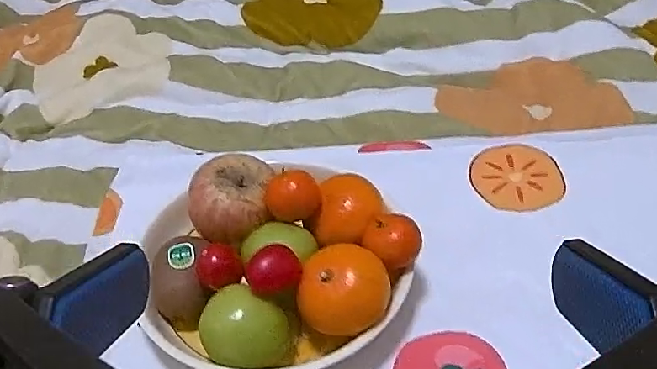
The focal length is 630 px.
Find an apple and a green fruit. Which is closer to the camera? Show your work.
Apple: pixel (226, 192), depth ≈ 41.9 cm
Green fruit: pixel (245, 332), depth ≈ 35.1 cm
Compare the depths: 35.1 < 41.9
Closer: green fruit
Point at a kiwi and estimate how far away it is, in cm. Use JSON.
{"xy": [180, 298], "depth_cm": 38.7}
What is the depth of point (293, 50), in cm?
104.5
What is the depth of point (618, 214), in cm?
47.1
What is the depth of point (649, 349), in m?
0.076
